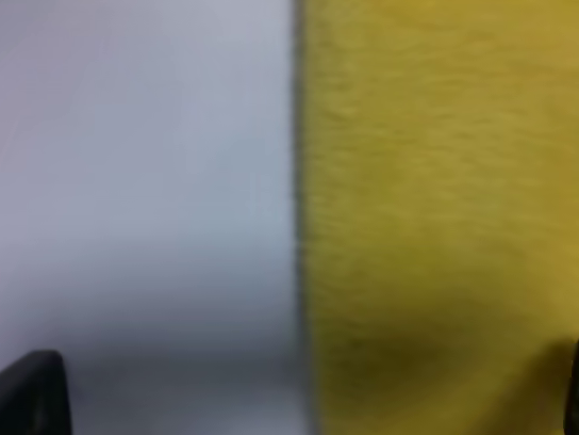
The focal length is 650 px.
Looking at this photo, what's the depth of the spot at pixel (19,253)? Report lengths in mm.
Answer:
118 millimeters.
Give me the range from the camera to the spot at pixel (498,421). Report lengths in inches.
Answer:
It's about 5.3 inches away.
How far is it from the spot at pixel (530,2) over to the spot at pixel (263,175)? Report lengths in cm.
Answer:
About 5.5 centimeters apart.
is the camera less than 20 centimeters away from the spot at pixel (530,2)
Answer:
Yep.
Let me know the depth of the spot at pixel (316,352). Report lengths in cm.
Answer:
Looks like 13.0 centimeters.
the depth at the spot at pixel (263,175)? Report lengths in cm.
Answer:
Around 11.8 centimeters.
